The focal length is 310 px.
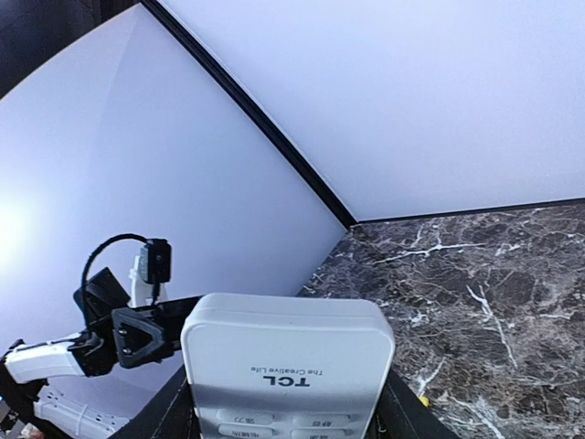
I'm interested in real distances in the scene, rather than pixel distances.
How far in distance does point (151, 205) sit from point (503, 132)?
74.7 cm

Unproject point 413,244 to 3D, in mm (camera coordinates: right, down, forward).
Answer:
(266, 50, 607)

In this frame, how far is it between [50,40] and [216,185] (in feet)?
9.058

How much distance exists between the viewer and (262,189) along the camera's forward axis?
846mm

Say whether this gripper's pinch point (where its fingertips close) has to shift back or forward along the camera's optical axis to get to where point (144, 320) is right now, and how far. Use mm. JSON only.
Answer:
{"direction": "forward", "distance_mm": 190}

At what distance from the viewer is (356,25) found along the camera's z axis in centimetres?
45.1

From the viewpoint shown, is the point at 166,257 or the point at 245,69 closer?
the point at 166,257

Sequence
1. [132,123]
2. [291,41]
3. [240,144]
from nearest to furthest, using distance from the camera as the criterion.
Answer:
[291,41]
[132,123]
[240,144]

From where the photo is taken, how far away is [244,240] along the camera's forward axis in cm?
81.1

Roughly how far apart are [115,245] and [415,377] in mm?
668

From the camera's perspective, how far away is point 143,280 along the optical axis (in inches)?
13.78

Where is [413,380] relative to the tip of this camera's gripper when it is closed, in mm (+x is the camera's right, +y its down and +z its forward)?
(178, 167, 274)

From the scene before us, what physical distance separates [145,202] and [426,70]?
659mm

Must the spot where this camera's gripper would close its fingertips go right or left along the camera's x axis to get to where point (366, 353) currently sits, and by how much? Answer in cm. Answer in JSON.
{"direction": "right", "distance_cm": 2.1}

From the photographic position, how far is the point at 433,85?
0.442 metres

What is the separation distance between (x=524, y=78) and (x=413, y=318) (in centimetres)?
40.5

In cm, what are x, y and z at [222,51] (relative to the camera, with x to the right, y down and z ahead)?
(-16.4, -45.0, 74.4)

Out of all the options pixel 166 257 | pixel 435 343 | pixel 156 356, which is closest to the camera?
pixel 156 356

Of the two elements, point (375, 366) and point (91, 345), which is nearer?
point (375, 366)

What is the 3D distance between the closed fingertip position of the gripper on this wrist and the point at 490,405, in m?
0.324

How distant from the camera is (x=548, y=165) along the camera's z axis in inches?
14.64

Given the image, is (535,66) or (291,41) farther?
(291,41)

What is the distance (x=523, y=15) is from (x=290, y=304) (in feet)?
1.479

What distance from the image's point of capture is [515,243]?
40.0cm

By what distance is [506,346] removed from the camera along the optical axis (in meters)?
0.298

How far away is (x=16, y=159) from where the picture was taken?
0.563 metres

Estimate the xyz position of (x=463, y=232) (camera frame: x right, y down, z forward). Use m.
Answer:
(0.333, 0.023, 0.516)
